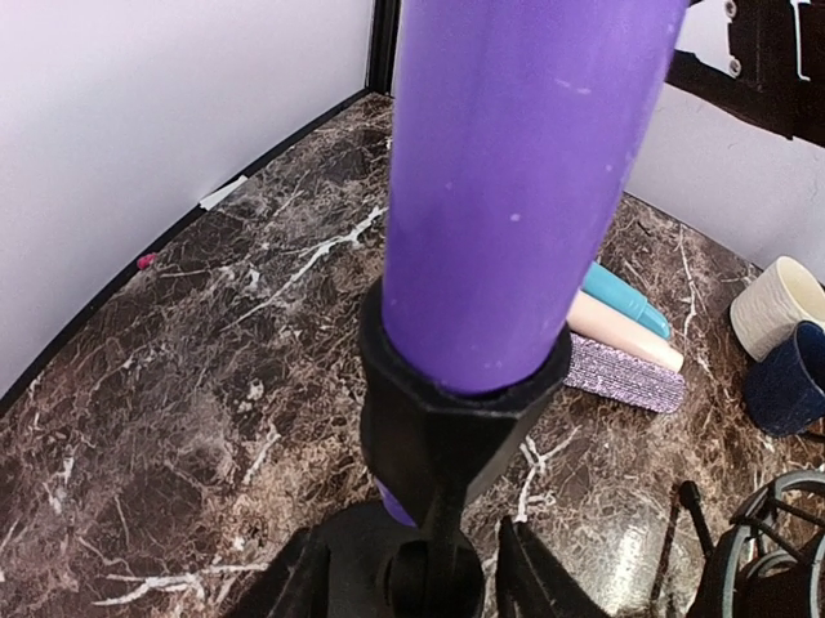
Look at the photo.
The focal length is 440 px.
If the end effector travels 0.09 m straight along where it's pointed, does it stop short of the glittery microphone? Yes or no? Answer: Yes.
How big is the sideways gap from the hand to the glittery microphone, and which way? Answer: That's 0.150 m right.
